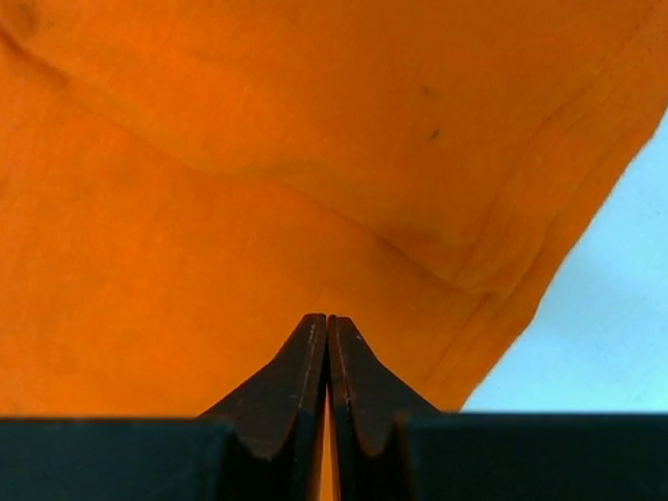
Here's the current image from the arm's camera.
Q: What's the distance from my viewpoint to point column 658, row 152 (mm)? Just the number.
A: 184
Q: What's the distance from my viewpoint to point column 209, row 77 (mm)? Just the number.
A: 155
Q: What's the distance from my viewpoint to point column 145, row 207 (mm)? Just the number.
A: 170
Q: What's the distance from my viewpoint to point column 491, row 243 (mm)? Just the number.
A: 189
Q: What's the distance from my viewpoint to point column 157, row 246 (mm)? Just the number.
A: 177
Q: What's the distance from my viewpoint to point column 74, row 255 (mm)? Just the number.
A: 174
